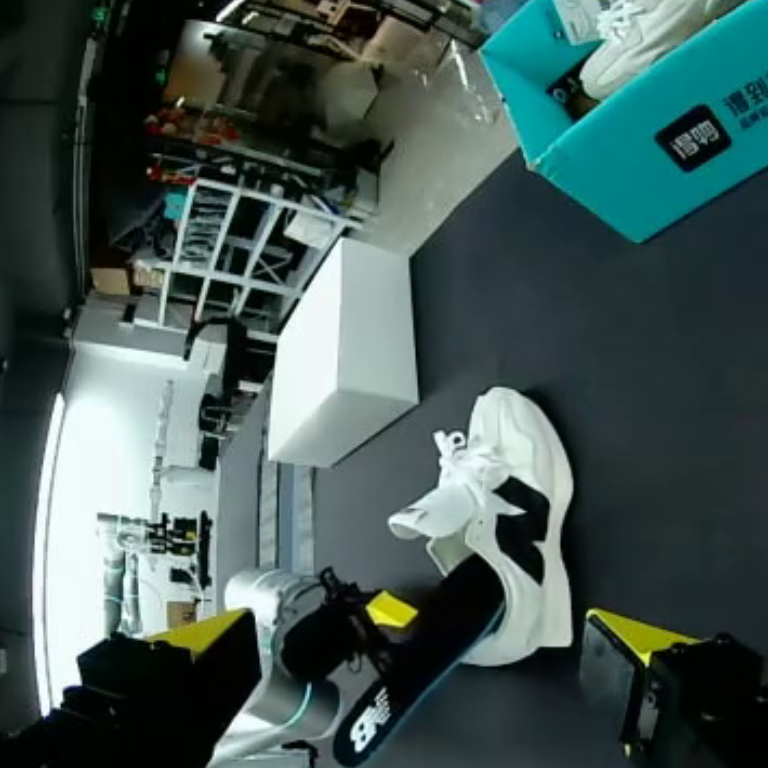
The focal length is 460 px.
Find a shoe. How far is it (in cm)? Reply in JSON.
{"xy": [498, 505], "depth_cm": 41.8}
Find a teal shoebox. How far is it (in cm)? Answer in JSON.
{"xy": [695, 109], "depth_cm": 22.3}
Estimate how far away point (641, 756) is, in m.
0.07
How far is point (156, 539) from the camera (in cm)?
158.9
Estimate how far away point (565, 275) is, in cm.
47.4
